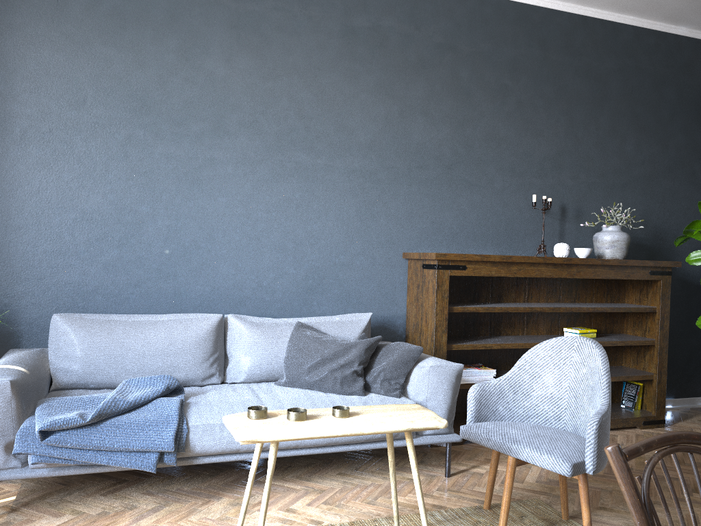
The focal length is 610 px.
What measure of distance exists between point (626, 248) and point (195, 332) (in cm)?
292

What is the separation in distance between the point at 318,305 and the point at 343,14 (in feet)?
6.02

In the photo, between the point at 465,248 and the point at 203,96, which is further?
the point at 465,248

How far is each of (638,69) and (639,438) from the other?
273cm

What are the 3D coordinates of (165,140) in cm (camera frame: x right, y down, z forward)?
(-106, -76, 347)

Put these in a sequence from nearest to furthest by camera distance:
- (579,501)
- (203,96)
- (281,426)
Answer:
(281,426) → (579,501) → (203,96)

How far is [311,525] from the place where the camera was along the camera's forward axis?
8.33ft

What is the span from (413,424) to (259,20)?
8.69 feet

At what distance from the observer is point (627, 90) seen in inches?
181

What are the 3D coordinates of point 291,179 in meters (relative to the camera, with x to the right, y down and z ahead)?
(-0.36, -0.57, 3.73)

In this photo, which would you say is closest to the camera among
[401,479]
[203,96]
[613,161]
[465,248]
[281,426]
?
[281,426]

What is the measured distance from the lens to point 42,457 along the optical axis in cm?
241

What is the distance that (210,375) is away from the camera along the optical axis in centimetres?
326

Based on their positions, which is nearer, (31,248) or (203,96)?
(31,248)

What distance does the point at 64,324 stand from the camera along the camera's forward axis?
119 inches

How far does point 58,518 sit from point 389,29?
3287 mm

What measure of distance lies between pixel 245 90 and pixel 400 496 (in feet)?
7.97

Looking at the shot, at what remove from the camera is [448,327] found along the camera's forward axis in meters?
4.09

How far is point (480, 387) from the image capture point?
274 cm

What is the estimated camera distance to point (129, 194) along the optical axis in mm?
3419

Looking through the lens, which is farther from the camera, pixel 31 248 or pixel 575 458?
pixel 31 248

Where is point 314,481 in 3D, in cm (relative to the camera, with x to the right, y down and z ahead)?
(-18, 104, 304)

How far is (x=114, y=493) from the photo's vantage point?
2.81 m
